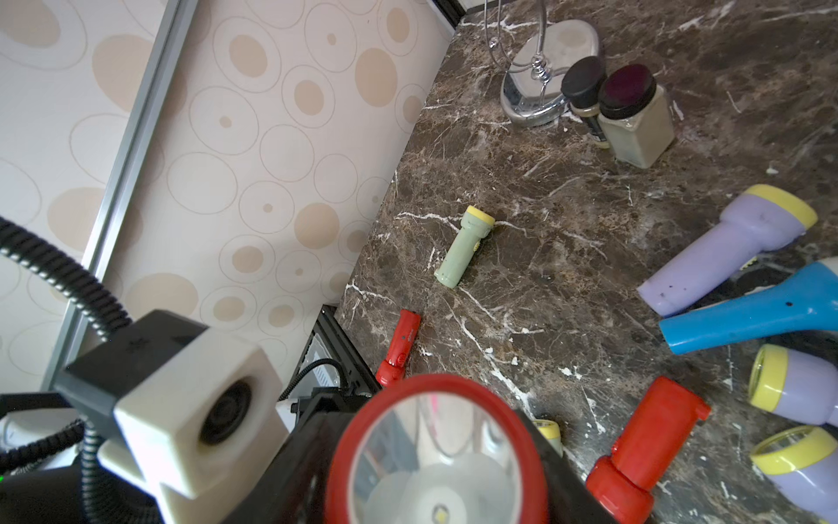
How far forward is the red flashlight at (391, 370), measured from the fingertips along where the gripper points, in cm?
30.3 cm

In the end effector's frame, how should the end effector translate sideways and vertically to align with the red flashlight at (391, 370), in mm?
left by 47 mm; down by 288 mm

